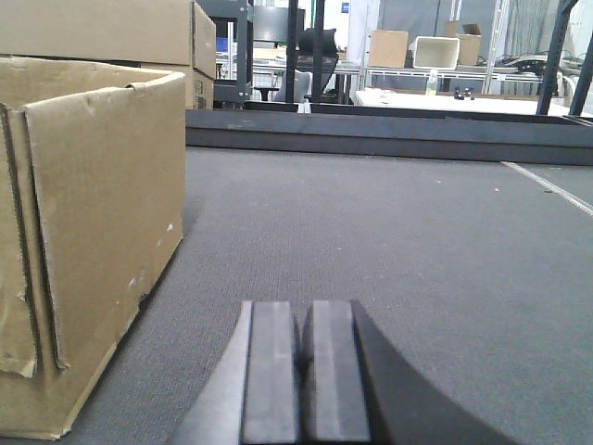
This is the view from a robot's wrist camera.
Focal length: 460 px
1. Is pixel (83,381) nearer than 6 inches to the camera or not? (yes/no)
No.
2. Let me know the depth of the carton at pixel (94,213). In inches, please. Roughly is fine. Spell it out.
Eleven inches.
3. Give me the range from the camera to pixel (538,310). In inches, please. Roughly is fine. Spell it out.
Seventeen inches.
